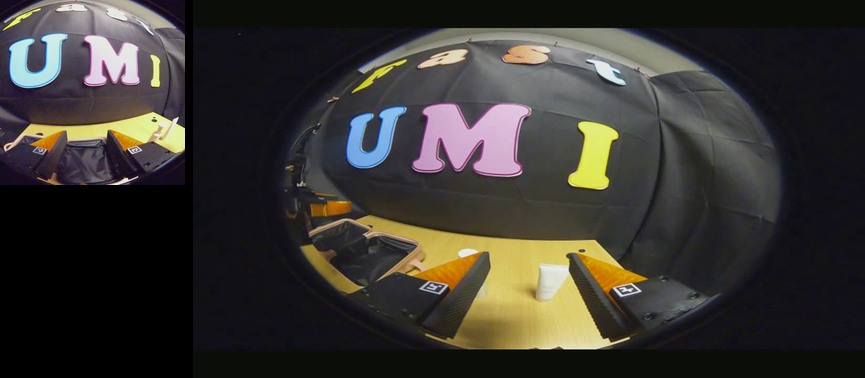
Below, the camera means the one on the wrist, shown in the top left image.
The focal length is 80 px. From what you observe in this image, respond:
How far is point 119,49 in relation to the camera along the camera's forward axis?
383mm

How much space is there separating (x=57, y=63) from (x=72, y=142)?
16.69 inches

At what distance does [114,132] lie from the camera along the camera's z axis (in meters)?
0.122

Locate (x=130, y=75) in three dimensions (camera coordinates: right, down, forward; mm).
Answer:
(221, -108, 427)

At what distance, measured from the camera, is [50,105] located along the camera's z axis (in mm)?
385

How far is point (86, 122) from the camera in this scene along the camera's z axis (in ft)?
1.587

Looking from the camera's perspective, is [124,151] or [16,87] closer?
[124,151]

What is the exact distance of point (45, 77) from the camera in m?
0.322

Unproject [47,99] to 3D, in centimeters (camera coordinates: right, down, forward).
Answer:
(-22.4, 4.1, 36.8)

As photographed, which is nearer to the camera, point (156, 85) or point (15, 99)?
point (15, 99)

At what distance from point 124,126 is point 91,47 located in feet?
1.920

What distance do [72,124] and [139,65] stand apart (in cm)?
59.3

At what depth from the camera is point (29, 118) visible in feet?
1.295

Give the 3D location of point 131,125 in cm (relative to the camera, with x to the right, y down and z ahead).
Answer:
(28.8, 26.4, 50.4)

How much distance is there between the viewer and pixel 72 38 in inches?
12.46

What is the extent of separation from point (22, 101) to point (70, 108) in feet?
0.950

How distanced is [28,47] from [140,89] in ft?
2.268

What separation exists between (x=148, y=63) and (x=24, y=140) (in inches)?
37.36

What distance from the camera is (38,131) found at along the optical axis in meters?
0.379

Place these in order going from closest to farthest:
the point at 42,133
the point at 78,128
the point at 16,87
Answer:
the point at 16,87
the point at 42,133
the point at 78,128

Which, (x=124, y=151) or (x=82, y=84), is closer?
(x=124, y=151)

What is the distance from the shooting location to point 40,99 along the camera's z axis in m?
0.356

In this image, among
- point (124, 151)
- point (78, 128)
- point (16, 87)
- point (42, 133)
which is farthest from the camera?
point (78, 128)
